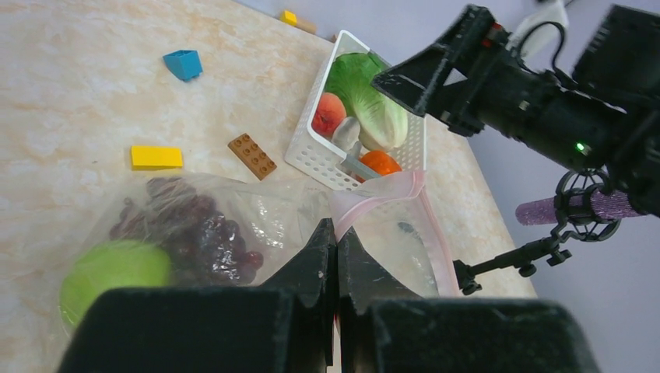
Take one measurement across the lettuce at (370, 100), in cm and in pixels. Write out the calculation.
Real span ≈ 18.2 cm
Endpoints: (339, 56), (401, 144)
Apparent span = sqrt((401 - 339)^2 + (144 - 56)^2) = 108 px
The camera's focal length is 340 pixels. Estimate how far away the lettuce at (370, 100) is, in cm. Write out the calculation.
Distance = focal length * real span / apparent span = 340 * 18.2 / 108 = 57.3 cm
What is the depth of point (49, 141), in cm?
32.4
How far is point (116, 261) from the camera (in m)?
0.267
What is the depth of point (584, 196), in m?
0.417
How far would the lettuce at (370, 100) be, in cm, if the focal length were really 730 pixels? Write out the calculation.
Distance = focal length * real span / apparent span = 730 * 18.2 / 108 = 123.0 cm
